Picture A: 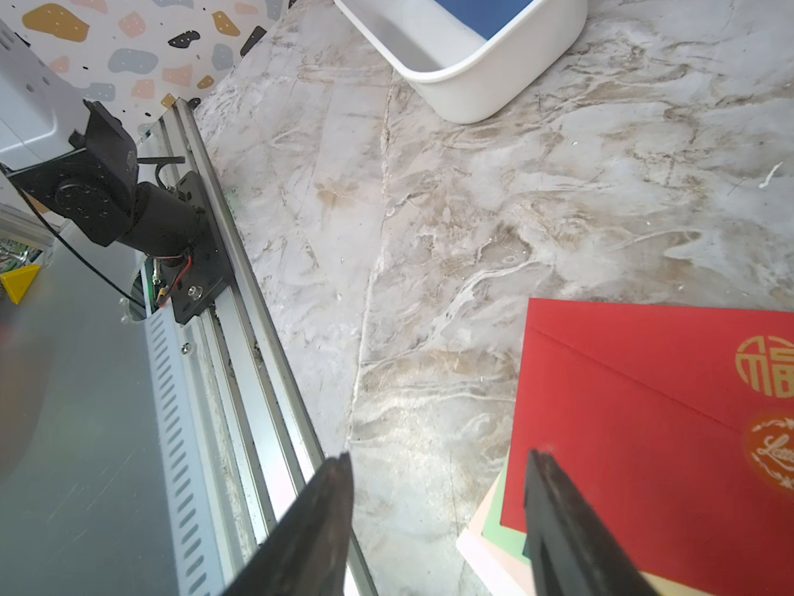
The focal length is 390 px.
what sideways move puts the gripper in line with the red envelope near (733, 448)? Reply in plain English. 0.126 meters right or so.
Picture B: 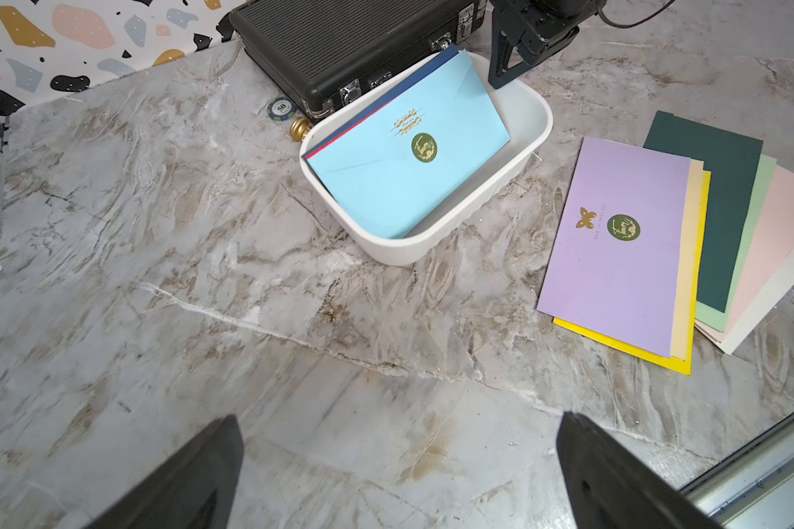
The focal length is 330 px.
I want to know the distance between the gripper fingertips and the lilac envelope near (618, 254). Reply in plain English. About 0.330 meters from the lilac envelope near (618, 254).
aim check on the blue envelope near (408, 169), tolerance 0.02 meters yes
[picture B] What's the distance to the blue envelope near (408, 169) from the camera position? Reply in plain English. 0.331 meters from the camera.
